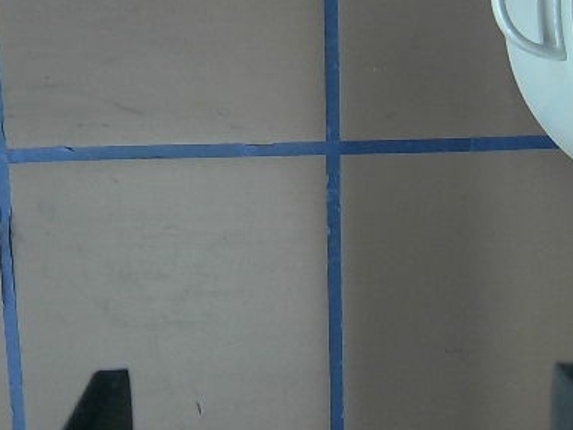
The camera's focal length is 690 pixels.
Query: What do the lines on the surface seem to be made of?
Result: Adhesive tape
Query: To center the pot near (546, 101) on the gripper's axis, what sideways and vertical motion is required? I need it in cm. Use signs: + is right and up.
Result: (15.0, 5.0)
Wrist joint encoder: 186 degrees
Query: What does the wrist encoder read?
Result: The wrist joint encoder reads 186 degrees.
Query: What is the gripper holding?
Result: The gripper isn't holding anything.
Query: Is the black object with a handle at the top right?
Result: The object with a handle at the top right is white, not black.
